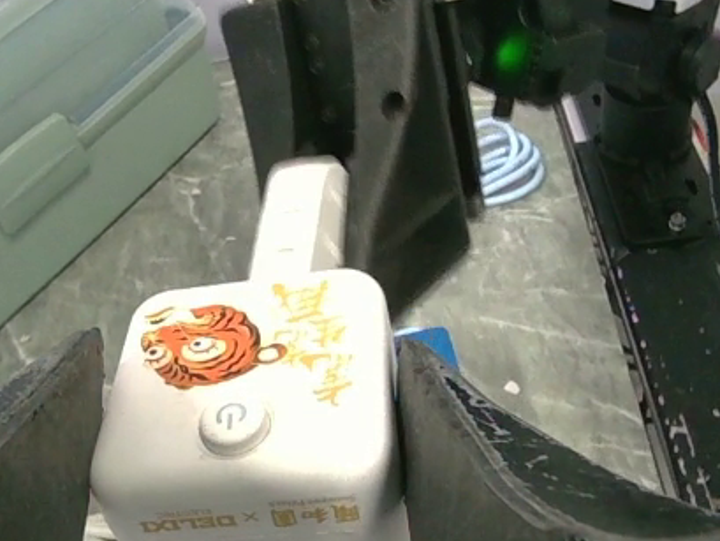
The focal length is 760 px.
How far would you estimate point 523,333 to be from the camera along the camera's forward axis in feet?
1.735

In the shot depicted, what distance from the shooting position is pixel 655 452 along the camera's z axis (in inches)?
18.29

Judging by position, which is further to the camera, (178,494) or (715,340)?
(715,340)

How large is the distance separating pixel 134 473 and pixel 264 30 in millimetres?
162

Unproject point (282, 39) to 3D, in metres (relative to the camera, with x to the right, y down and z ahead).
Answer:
(-0.025, -0.074, 0.243)

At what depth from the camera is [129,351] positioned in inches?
5.99

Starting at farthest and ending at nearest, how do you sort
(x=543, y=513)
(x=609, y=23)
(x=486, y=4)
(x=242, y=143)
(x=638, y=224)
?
(x=242, y=143)
(x=638, y=224)
(x=609, y=23)
(x=486, y=4)
(x=543, y=513)

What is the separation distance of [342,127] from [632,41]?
0.303 m

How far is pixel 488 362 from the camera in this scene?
52.0cm

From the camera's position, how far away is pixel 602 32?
14.62 inches

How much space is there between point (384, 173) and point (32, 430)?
0.151 meters

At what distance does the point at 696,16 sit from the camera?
47.8 cm

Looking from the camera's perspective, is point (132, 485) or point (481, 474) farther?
point (132, 485)

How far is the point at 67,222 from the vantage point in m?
0.617

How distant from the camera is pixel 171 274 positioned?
0.620 meters

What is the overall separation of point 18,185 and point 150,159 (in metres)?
0.143

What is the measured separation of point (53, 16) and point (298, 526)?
0.524 metres

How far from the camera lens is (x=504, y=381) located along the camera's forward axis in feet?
1.670

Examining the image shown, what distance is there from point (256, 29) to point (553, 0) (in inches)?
6.57

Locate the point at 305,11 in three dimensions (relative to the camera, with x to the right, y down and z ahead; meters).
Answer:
(-0.019, -0.087, 0.254)

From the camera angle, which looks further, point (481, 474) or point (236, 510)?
point (236, 510)

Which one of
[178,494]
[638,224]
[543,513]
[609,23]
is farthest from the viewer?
[638,224]

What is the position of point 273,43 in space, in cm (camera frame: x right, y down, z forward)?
(-2.8, -7.4, 24.4)
